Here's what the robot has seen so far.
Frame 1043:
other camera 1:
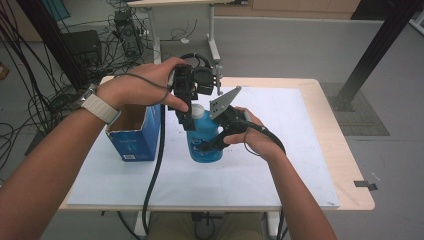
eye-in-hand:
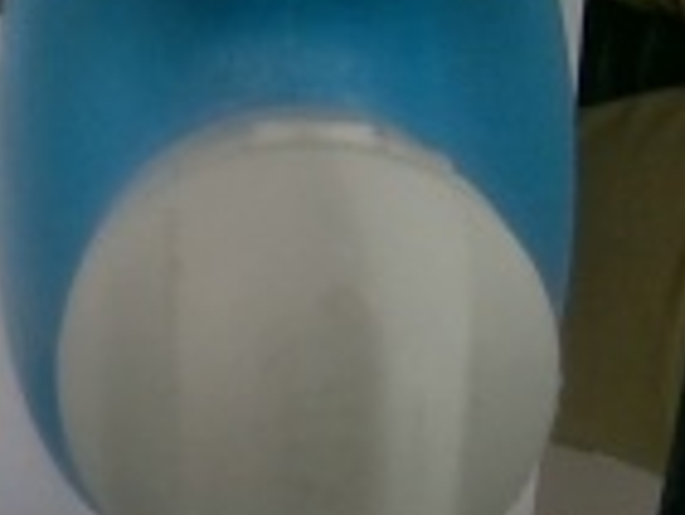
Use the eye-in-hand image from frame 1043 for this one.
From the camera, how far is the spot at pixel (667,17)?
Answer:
53.6 centimeters
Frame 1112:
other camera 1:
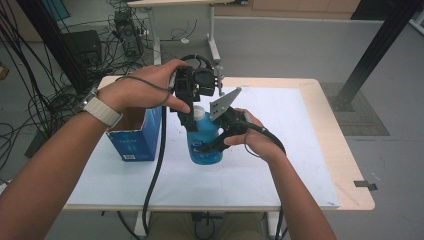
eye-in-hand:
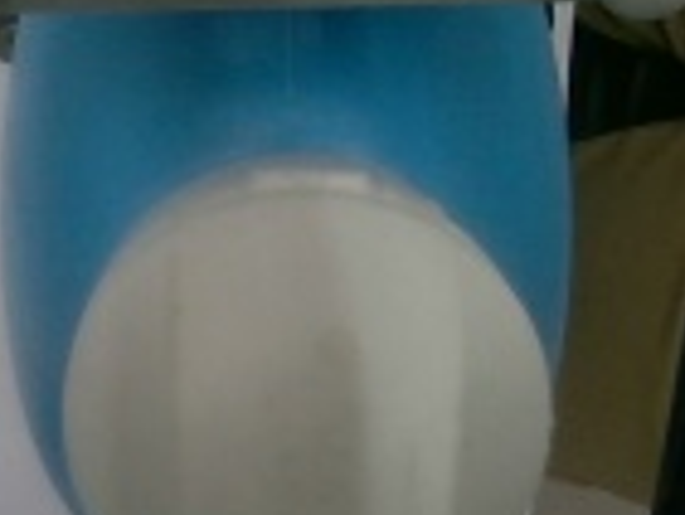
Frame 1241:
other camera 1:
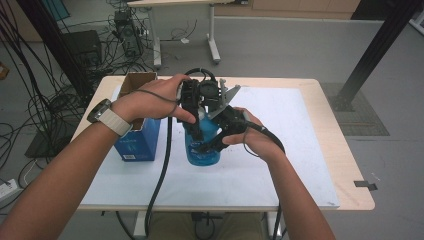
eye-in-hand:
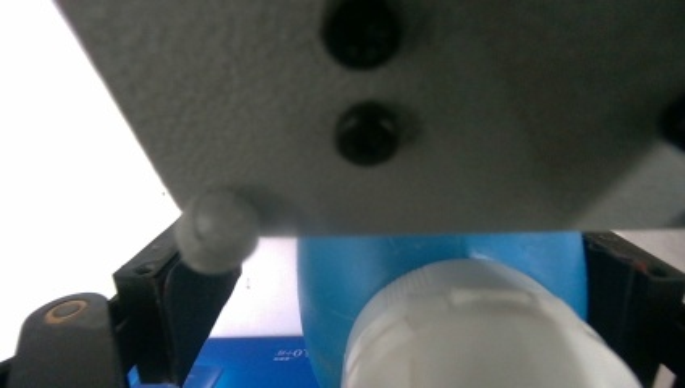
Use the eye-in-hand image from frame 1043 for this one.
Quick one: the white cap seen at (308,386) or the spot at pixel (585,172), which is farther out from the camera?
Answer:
the spot at pixel (585,172)
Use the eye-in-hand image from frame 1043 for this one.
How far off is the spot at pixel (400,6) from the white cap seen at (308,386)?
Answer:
3.4 centimeters
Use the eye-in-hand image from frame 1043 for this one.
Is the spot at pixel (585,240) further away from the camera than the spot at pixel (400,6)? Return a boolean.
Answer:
true
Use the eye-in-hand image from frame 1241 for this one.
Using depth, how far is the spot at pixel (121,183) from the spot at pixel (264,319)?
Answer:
18.1 centimeters
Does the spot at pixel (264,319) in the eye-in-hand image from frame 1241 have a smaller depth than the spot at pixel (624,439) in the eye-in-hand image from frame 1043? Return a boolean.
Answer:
true
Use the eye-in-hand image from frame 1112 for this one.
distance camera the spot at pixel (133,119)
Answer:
11.1 centimeters
